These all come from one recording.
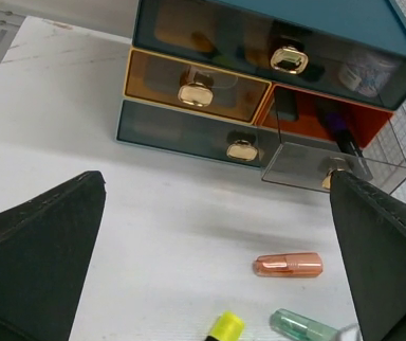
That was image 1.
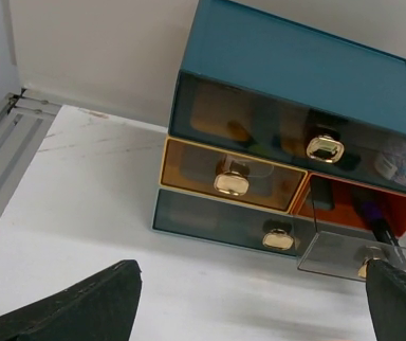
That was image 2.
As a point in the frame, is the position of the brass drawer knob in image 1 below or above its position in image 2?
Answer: Above.
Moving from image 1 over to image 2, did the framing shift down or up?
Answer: Up.
